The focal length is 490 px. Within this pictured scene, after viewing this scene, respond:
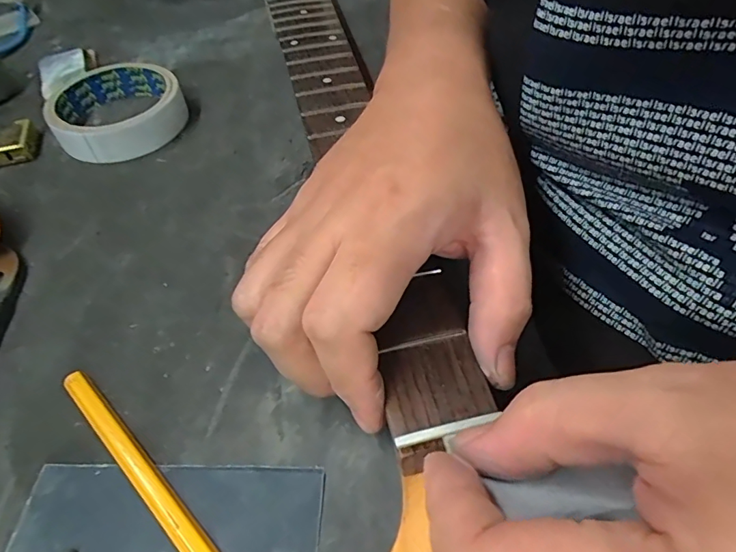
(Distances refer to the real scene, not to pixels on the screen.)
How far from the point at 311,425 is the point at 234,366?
0.05 meters

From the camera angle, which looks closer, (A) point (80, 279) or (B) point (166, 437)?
(B) point (166, 437)

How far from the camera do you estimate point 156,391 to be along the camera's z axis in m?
0.22

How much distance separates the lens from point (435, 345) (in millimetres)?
195

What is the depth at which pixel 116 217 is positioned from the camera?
29.3cm

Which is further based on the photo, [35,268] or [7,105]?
[7,105]

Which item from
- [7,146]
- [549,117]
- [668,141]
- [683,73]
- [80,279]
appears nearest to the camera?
[683,73]

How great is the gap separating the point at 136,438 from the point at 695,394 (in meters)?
0.20

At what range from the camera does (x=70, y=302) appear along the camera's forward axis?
0.25 meters

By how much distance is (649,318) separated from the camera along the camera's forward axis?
234 millimetres

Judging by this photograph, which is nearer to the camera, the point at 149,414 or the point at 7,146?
the point at 149,414

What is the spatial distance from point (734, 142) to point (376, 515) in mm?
193

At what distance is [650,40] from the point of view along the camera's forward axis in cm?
17.9

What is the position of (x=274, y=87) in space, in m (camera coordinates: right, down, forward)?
(-0.073, -0.147, 0.379)

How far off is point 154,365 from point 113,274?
70mm

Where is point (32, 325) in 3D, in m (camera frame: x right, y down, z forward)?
(-0.168, 0.025, 0.244)

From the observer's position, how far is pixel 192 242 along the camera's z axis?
277 millimetres

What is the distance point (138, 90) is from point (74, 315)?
0.677 feet

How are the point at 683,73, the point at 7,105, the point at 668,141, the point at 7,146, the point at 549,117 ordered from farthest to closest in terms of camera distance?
the point at 7,105 → the point at 7,146 → the point at 549,117 → the point at 668,141 → the point at 683,73

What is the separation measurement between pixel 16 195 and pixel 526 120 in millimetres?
313

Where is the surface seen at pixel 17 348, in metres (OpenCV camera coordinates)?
(-0.169, 0.035, 0.235)

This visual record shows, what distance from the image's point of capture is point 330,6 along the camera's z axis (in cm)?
41.0

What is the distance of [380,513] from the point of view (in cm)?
18.3
